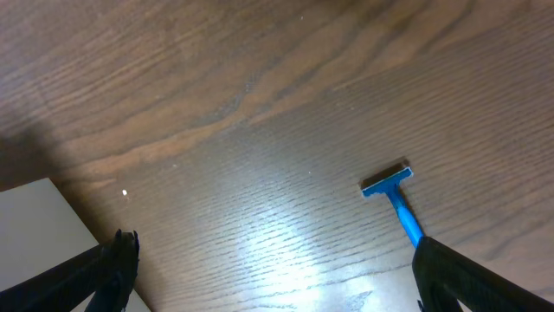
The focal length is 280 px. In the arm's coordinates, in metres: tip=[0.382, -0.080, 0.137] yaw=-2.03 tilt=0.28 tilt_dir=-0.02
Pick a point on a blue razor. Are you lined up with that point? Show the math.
Blue razor: at (383, 183)
Going straight down, the gripper lands at: (296, 164)
Error right in the image ~ 0.071 m
Error up in the image ~ -0.012 m
Image right, in the arm's axes = (cos(yaw), sin(yaw)) = (cos(-2.03), sin(-2.03)) = (-0.443, -0.896)
Image up, in the arm's axes = (-sin(yaw), cos(yaw)) = (0.896, -0.443)
Move = error right * image right + error up * image up = 0.071 * (-0.443, -0.896) + (-0.012) * (0.896, -0.443) = (-0.042, -0.058) m
New position = tip + move = (0.382, -0.080) + (-0.042, -0.058) = (0.340, -0.138) m
Length of the move = sqrt((-0.042)**2 + (-0.058)**2) = 0.072 m
Lined up (within 0.02 m)? 0.072 >= 0.02, so no
